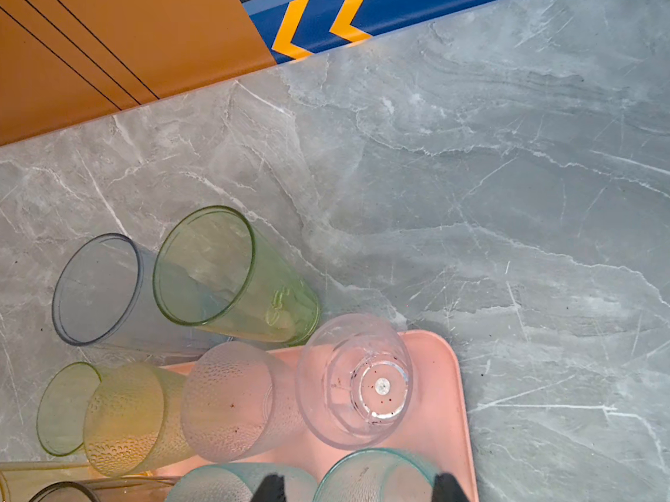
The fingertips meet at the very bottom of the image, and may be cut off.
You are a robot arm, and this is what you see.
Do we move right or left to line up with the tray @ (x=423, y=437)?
right
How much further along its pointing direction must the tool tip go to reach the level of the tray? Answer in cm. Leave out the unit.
17.3
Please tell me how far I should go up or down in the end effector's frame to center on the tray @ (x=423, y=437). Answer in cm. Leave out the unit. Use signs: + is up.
-17.2
